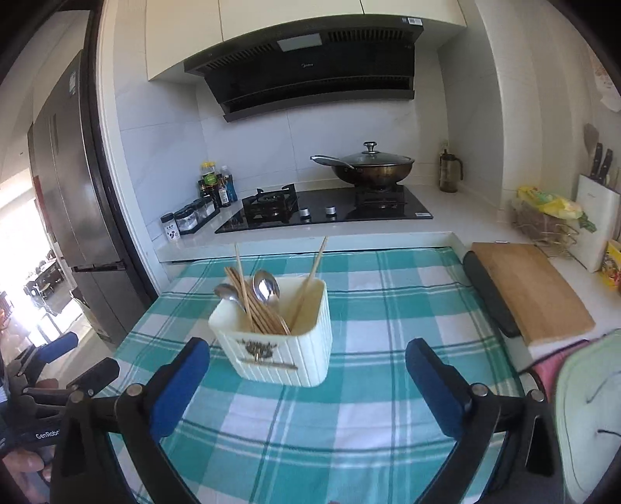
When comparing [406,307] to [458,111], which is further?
[458,111]

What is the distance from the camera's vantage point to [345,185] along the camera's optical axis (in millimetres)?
1100

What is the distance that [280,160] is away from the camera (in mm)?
1101

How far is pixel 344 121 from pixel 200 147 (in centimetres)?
73.8

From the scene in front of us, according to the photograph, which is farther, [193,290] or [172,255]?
[172,255]

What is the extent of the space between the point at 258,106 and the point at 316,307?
0.97 metres

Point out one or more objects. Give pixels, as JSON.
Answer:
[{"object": "knife block", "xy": [598, 217]}, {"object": "wooden board", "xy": [532, 287]}]

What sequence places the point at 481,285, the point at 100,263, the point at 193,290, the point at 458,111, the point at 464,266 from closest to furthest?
the point at 481,285 → the point at 464,266 → the point at 193,290 → the point at 458,111 → the point at 100,263

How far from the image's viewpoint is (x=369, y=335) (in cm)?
41.1

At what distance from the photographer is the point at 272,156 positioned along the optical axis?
3.592 ft

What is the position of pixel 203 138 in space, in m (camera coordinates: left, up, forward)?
(0.552, 0.703, 1.064)

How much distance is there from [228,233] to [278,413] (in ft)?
2.08

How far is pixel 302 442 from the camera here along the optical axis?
0.26 meters

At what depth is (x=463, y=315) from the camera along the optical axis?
1.285 feet

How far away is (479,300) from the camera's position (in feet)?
1.32

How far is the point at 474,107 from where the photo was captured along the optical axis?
564 mm

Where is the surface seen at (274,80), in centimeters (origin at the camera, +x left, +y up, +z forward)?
(13.0, 78.3, 75.6)

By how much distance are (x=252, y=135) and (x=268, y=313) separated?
1.02 metres
